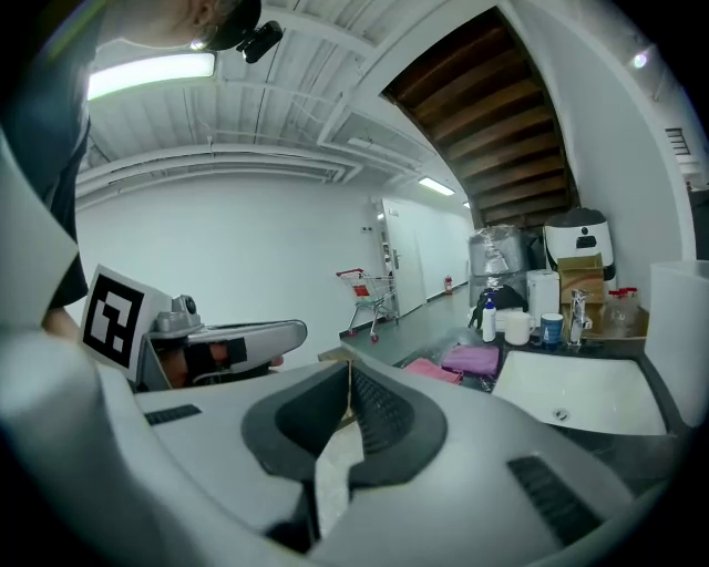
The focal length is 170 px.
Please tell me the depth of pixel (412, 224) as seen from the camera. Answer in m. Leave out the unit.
3.095
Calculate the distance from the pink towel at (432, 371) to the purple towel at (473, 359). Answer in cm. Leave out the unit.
13.0
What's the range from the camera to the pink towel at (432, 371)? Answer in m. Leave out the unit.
0.401
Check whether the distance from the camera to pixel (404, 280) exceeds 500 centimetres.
no
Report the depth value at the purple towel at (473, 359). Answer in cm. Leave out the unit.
39.1
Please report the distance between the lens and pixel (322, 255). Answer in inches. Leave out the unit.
83.4
